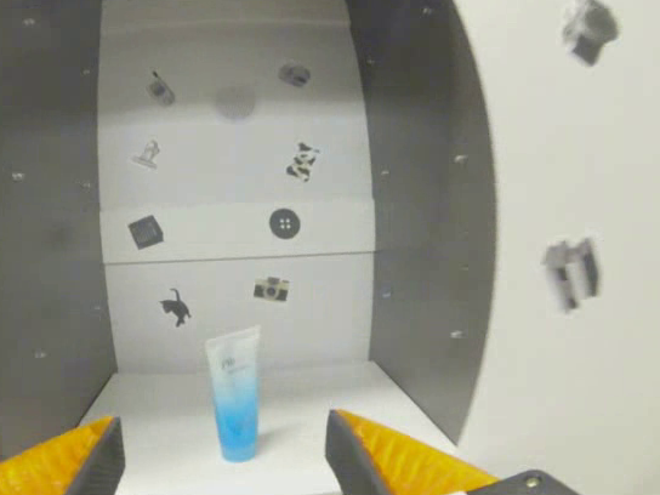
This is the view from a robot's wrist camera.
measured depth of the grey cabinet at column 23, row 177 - 9 in
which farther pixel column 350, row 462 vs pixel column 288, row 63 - pixel column 288, row 63
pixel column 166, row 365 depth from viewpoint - 18 in
